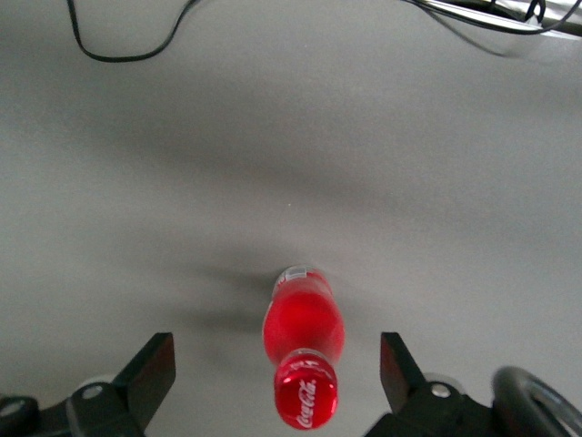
Measure the surface at (201, 354) to the surface at (86, 277), straight line. 128 mm.
What's the straight distance from the surface at (409, 370) over to the surface at (394, 66)? 292 mm.
Estimate depth: the surface at (112, 166). 320 mm.
So how far is the surface at (545, 262) from the surface at (112, 166)? 416 mm.
does the camera sit more than 140 mm from the surface at (545, 262)
Reply YES or NO. YES.
What's the range from the camera to the surface at (394, 66)? 323 mm.
Compared with the surface at (409, 370), is the surface at (327, 71) farther from the camera? Reply YES or NO. YES.
At what distance from the camera does the surface at (201, 354) appear? 326 mm.
